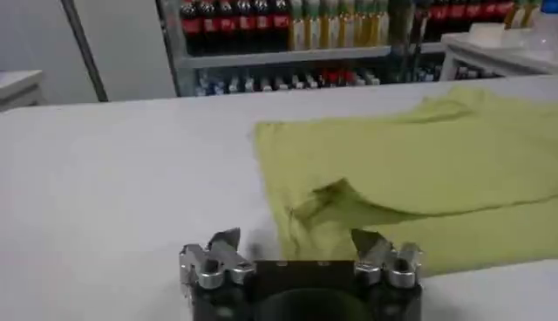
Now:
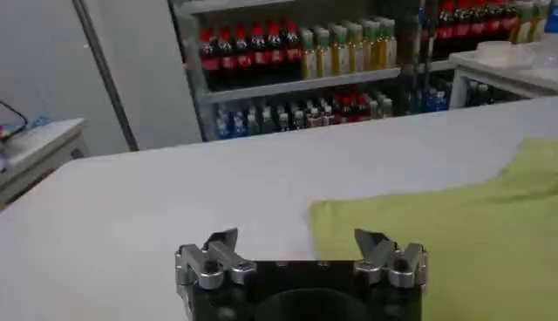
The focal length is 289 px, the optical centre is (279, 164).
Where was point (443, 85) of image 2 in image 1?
[432, 69]
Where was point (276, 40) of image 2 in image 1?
[263, 5]
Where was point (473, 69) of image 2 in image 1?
[465, 50]
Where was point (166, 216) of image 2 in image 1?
[111, 168]
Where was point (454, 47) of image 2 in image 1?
[447, 29]
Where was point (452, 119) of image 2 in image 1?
[440, 91]
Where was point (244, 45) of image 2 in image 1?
[228, 8]
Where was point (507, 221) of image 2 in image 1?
[492, 187]
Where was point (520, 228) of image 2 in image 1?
[504, 195]
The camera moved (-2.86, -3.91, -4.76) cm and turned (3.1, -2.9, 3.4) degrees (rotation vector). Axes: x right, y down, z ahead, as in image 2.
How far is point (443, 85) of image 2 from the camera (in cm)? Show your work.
Match in image 1: (432, 69)
Lens distortion: small
Corrected for the turn = (432, 69) rotated by (-3.1, 2.9, -3.4) degrees = (443, 74)
Shift in y = 74 - 85 = -11 px
Pixels from centre = 74 - 164 = -90 px
Depth = (focal length * move down - pixels from centre * move ahead) / shift = (289 * (-3.91) - (-90) * (-4.76)) / (-11) = (-1129.99 - 428.4) / (-11) = -1558.39 / (-11) = 141.7 cm
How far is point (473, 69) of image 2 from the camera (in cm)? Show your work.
Match in image 1: (465, 50)
Lens distortion: small
Corrected for the turn = (465, 50) rotated by (-3.1, 2.9, -3.4) degrees = (475, 53)
Shift in y = 53 - 69 = -16 px
Pixels from centre = 53 - 164 = -111 px
Depth = (focal length * move down - pixels from centre * move ahead) / shift = (289 * (-3.91) - (-111) * (-4.76)) / (-16) = (-1129.99 - 528.36) / (-16) = -1658.35 / (-16) = 103.6 cm
